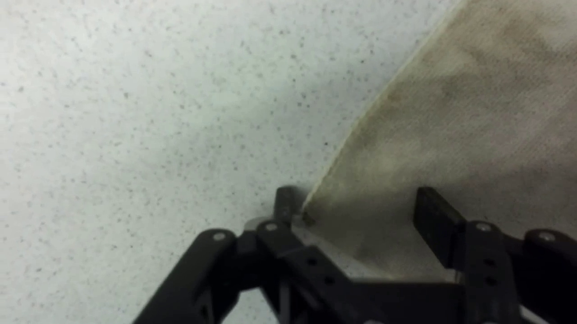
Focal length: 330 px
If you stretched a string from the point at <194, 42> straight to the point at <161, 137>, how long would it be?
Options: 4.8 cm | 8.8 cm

4.8 cm

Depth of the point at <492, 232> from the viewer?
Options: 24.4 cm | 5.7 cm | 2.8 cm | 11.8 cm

11.8 cm

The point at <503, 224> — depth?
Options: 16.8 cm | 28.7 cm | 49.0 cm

16.8 cm

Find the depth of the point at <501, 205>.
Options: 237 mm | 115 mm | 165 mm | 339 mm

165 mm

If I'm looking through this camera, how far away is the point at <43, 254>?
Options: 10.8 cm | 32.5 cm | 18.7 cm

18.7 cm

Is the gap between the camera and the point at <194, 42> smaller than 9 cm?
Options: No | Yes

No

